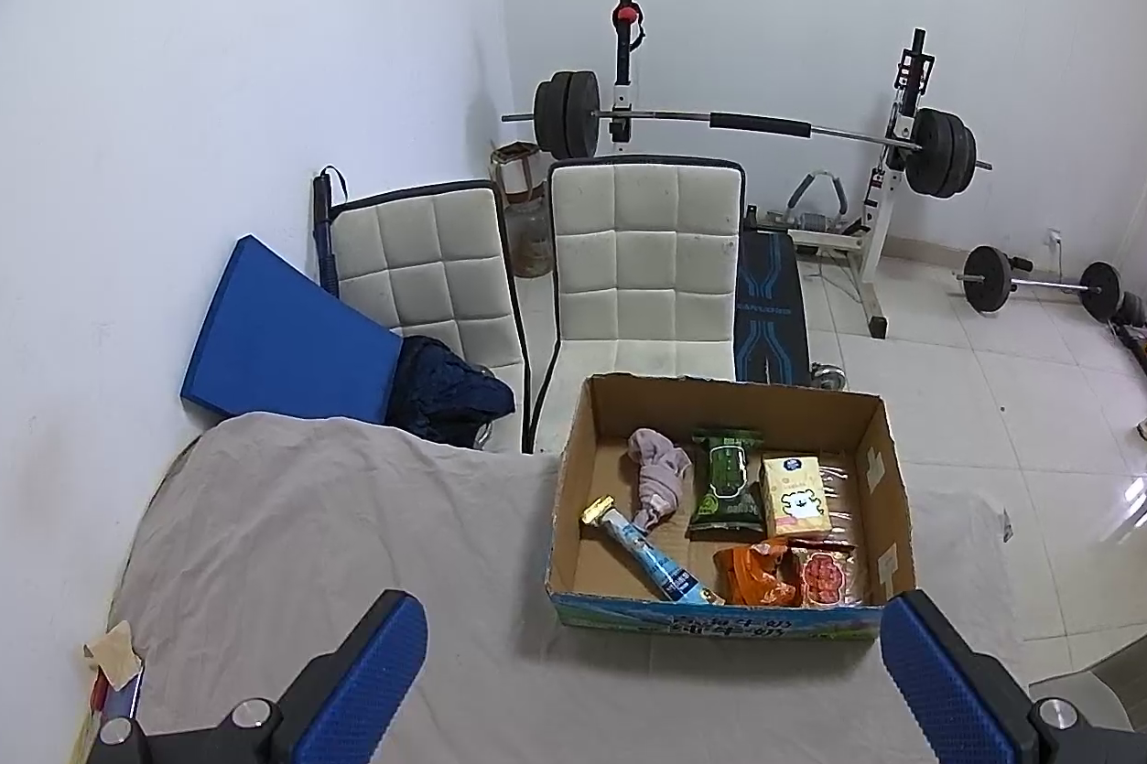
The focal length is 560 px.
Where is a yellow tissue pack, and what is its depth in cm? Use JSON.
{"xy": [795, 508], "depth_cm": 56.4}
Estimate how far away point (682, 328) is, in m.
1.23
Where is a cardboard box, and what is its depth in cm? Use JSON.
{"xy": [795, 425], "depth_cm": 62.9}
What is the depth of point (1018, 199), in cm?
191.6
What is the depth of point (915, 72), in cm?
141.6
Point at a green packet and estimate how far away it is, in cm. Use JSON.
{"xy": [730, 503], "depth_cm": 58.7}
